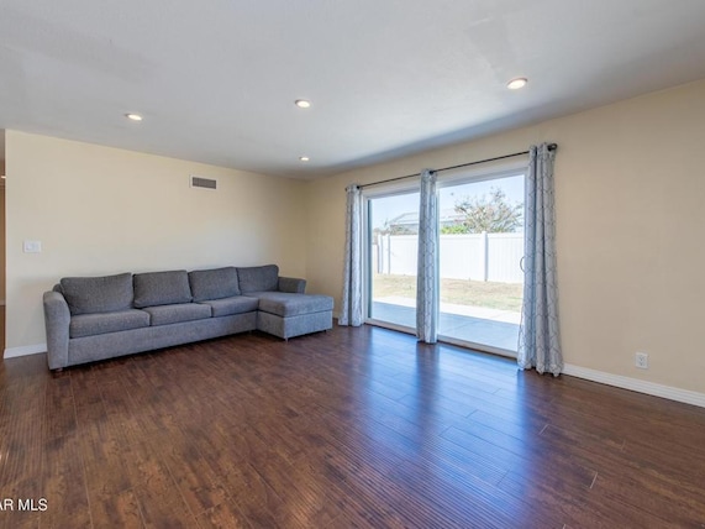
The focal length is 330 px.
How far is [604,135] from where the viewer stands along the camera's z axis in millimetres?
2894

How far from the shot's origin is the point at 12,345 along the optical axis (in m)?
3.61

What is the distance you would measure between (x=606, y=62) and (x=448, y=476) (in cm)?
280

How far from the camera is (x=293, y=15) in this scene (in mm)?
1760

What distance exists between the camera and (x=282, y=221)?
5.96 metres

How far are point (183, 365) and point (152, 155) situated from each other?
9.47ft

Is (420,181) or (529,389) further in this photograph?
(420,181)

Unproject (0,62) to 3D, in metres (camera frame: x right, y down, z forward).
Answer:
(-2.34, -1.34, 2.19)

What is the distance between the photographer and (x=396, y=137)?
3728 millimetres

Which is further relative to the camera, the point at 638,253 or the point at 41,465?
the point at 638,253

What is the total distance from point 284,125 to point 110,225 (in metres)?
2.69

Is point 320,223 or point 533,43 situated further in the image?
point 320,223

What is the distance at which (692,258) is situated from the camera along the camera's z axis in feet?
8.25

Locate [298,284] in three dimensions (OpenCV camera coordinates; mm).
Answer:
(-855, 324, 5177)

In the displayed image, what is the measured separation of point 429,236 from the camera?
4154 mm

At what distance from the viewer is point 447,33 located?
6.30 feet

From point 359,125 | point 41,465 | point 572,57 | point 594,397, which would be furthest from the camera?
point 359,125

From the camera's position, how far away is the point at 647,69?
7.53 feet

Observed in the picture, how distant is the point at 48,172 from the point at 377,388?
4.35 metres

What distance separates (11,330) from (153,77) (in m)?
3.32

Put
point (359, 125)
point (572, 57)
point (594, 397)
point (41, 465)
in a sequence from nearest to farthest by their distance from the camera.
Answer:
point (41, 465)
point (572, 57)
point (594, 397)
point (359, 125)

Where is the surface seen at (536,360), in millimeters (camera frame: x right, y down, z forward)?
(1819, 946, 3217)

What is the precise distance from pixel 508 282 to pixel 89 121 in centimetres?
466
